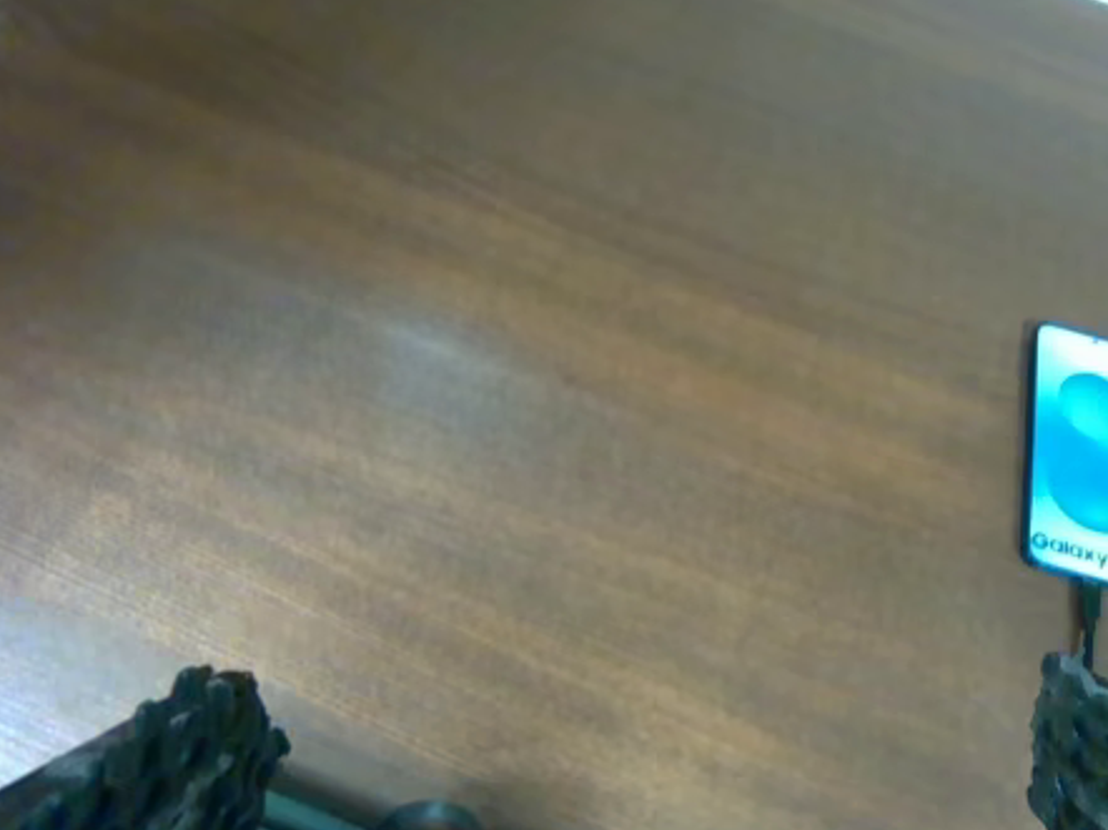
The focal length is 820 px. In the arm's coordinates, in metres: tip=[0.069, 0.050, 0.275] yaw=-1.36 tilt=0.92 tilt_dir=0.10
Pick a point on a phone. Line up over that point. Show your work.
Phone: at (1094, 510)
Where the gripper would land: (559, 797)
Error right in the picture ≈ 0.282 m
Error up in the picture ≈ 0.145 m
Picture right, in the arm's axes = (cos(yaw), sin(yaw)) = (cos(-1.36), sin(-1.36)) = (0.209, -0.978)
Picture up, in the arm's axes = (-sin(yaw), cos(yaw)) = (0.978, 0.209)
Move = error right × picture right + error up × picture up = 0.282 × (0.209, -0.978) + 0.145 × (0.978, 0.209) = (0.201, -0.245) m
New position = tip + move = (0.069, 0.050) + (0.201, -0.245) = (0.270, -0.195) m
Distance to move = √(0.201² + (-0.245)²) = 0.317 m
Lined up to begin with (within 0.02 m)? 0.317 ≥ 0.02, so no
